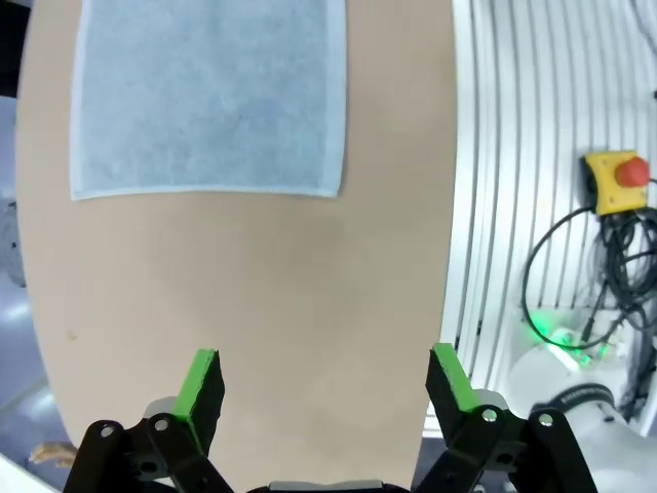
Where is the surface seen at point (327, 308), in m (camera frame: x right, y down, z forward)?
(0.001, 0.057, 0.376)

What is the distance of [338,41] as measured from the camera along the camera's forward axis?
12.57 inches

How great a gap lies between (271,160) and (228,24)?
159 mm

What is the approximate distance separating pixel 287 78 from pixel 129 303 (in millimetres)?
321

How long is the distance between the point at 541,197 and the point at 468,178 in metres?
0.108

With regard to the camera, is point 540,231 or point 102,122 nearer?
point 102,122

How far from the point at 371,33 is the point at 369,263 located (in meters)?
0.225

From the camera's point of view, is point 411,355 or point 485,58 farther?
point 485,58

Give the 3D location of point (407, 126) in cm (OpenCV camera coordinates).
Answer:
(7.4, -11.7, 32.8)

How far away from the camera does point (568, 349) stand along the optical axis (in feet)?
1.414

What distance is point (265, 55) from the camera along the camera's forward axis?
13.08 inches

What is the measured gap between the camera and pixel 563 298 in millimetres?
465

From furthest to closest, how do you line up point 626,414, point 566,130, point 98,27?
point 626,414 > point 566,130 > point 98,27

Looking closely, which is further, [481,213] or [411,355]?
[481,213]

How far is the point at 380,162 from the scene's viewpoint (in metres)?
0.339

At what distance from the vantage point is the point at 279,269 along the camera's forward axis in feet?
1.232

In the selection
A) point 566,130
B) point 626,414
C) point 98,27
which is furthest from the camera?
point 626,414

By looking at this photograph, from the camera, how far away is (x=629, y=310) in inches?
15.86

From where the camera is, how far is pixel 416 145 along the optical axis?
33.0 cm

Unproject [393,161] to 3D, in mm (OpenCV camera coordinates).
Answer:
(62, -84, 337)

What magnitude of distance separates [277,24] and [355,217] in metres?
0.212

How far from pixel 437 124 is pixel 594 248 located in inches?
12.95

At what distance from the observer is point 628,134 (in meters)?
0.399
